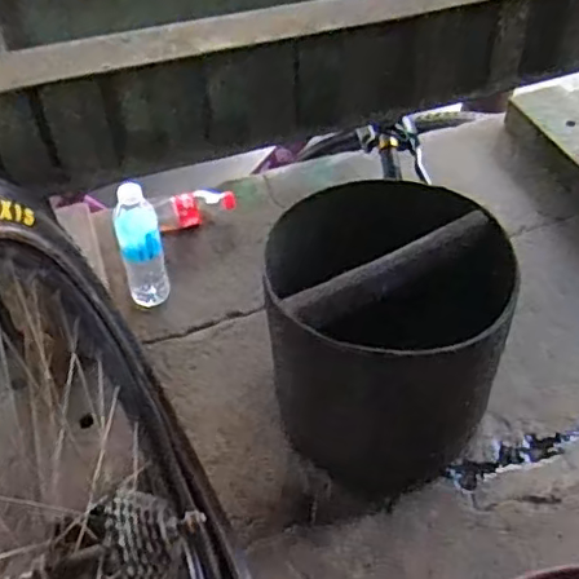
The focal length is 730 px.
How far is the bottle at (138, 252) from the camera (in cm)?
112.7
